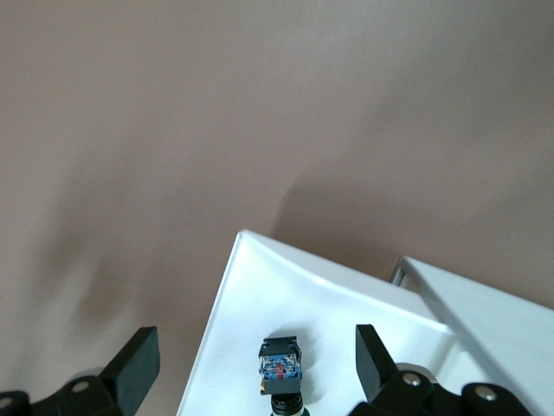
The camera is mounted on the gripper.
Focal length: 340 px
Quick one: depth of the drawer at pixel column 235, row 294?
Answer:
approx. 32.1 cm
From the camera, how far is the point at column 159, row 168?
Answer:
approx. 37.8 cm
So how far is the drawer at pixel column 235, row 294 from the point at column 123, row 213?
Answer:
approx. 17.5 cm
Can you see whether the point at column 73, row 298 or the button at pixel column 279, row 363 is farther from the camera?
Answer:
the point at column 73, row 298
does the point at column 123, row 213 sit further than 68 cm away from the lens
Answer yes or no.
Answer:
no
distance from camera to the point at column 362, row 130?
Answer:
approx. 35.1 cm
